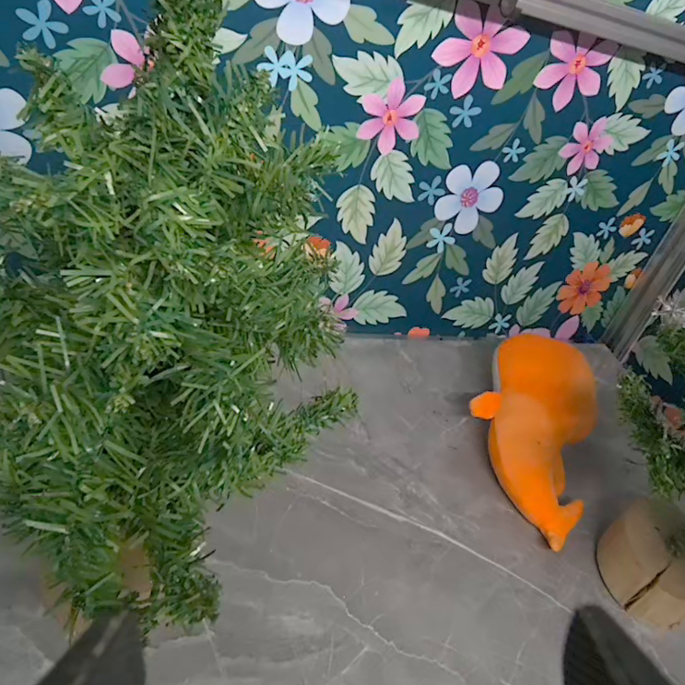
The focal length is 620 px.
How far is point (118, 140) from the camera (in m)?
0.258
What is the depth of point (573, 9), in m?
0.599
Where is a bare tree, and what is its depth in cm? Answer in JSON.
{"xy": [133, 303], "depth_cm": 24.8}
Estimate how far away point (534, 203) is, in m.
0.762
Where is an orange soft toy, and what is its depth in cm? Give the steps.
Location: (538, 428)
Opposite edges: (519, 510), (545, 336)
Apparent size = sqrt((545 - 519)**2 + (510 - 336)**2) = 176 px
Real size ~ 18.2 cm
Distance from the camera = focal length * real size / apparent size = 620 * 18.2 / 176 = 64.1 cm
